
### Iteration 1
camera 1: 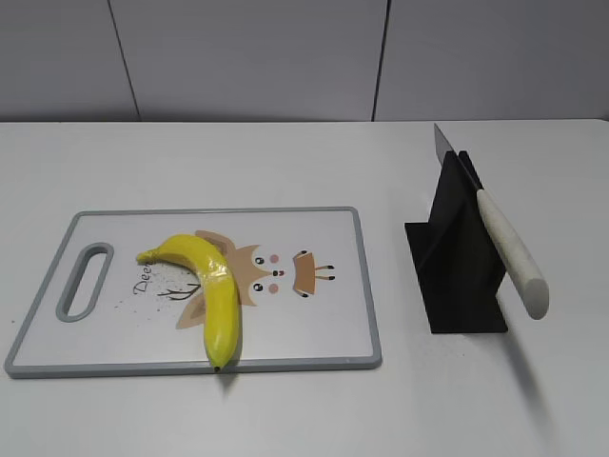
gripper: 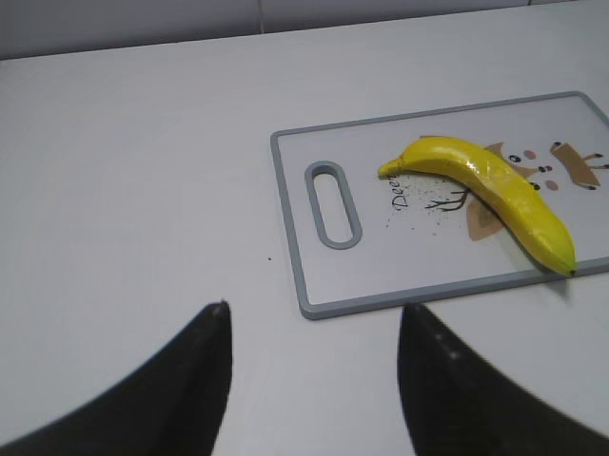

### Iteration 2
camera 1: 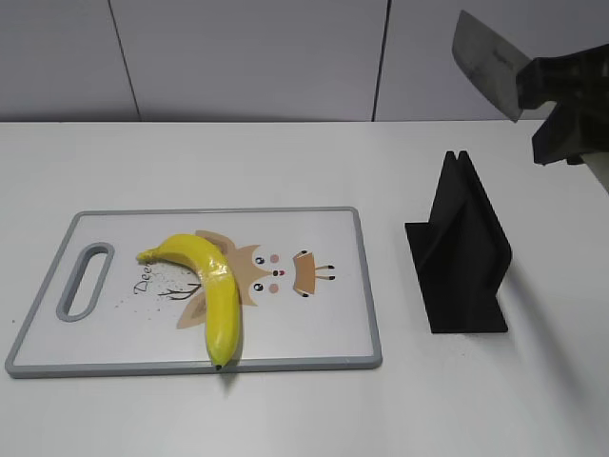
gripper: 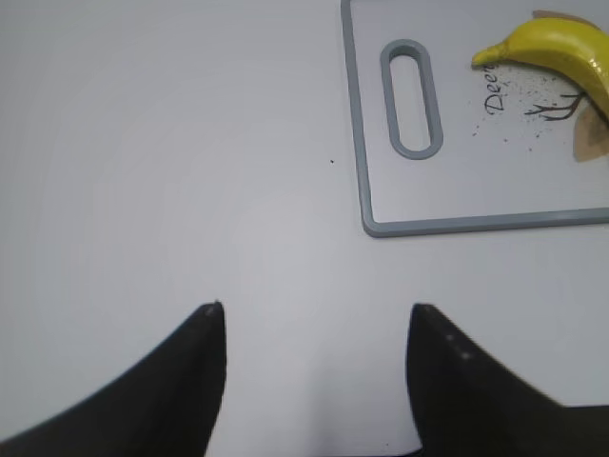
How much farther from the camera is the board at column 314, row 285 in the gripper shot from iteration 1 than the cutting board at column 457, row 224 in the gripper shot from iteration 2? 5.4 centimeters
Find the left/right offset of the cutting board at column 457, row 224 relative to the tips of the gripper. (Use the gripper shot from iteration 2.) right 10.4 centimeters
